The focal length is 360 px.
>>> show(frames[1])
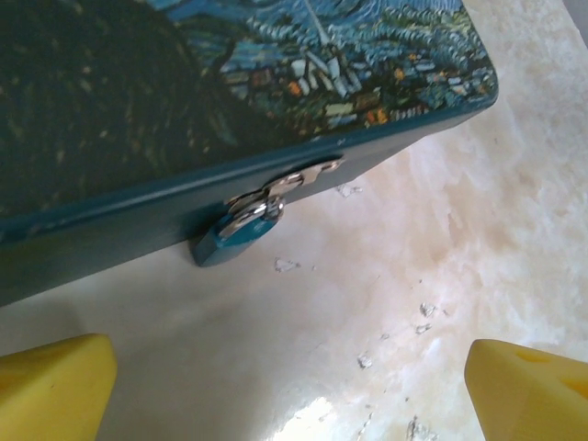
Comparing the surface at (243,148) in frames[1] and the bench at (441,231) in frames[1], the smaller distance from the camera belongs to the surface at (243,148) in frames[1].
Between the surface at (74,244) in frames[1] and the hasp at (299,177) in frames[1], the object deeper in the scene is the hasp at (299,177) in frames[1].
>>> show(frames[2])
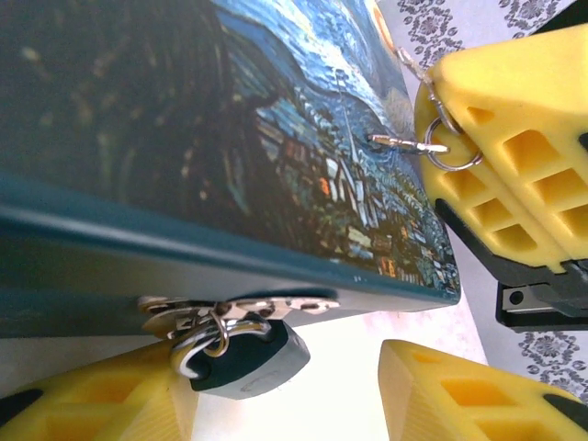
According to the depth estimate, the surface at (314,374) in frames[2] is 16.4 cm from the camera.
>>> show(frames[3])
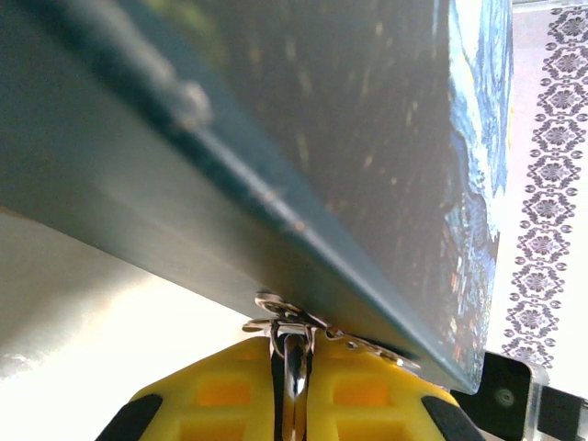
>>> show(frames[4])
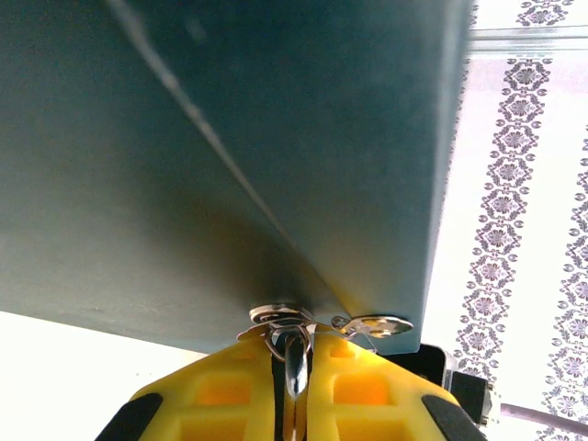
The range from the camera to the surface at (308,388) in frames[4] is 6.6 cm.
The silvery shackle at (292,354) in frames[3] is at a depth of 7.1 cm.
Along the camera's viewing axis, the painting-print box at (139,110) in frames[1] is 5.8 cm out.
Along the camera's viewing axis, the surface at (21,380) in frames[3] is 8.5 cm out.
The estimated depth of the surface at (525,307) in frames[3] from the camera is 57.5 cm.
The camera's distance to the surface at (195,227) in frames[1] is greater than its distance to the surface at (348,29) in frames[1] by 2.0 cm.
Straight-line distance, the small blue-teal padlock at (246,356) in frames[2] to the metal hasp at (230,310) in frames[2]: 2.0 cm.
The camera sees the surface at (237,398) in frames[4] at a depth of 7.0 cm.
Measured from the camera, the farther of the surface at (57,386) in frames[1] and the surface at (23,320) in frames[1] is the surface at (23,320) in frames[1].
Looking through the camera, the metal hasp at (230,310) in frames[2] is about 6.3 cm away.
